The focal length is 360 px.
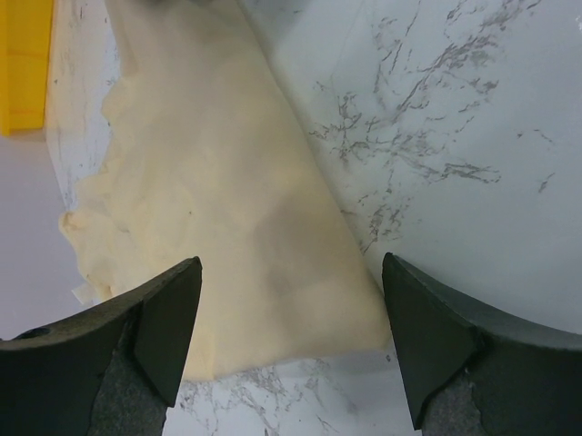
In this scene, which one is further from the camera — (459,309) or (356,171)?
(356,171)

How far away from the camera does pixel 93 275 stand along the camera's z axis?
0.436m

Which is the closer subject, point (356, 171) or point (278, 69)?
point (356, 171)

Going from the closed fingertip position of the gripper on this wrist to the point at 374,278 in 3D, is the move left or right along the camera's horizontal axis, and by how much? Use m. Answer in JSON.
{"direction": "right", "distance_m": 0.037}

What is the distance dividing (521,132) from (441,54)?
0.039 m

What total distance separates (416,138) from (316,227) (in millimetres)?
58

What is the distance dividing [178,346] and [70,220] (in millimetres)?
449

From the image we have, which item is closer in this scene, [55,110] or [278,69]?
[278,69]

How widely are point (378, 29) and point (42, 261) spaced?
24.54 inches

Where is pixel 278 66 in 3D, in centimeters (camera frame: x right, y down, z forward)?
(-0.9, -7.8, 18.1)

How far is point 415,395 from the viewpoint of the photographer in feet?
0.365

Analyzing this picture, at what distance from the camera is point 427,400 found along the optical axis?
0.101 m

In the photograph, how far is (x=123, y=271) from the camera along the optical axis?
0.386 m

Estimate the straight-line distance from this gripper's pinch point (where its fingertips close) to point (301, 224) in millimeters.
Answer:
24

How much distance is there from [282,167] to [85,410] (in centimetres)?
12.3

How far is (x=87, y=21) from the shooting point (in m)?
0.378

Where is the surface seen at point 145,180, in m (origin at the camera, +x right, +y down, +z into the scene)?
(-0.118, -0.030, 0.276)

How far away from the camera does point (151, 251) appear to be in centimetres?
28.1

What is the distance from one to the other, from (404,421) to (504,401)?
11.2 cm

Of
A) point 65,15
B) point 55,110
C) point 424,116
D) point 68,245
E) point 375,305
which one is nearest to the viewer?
point 424,116

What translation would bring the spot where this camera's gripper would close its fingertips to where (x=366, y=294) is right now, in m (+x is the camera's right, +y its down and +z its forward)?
(0.032, 0.015, 0.007)

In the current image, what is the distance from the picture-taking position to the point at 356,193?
159 millimetres

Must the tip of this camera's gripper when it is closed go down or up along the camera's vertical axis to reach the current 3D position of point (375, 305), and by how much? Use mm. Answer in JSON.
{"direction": "down", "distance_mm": 19}

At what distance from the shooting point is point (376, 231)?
15.4 centimetres

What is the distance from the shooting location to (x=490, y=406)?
0.225 ft

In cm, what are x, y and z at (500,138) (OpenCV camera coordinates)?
(6.6, -2.6, 11.4)

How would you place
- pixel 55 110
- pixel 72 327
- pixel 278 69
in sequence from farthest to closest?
pixel 55 110 > pixel 278 69 > pixel 72 327
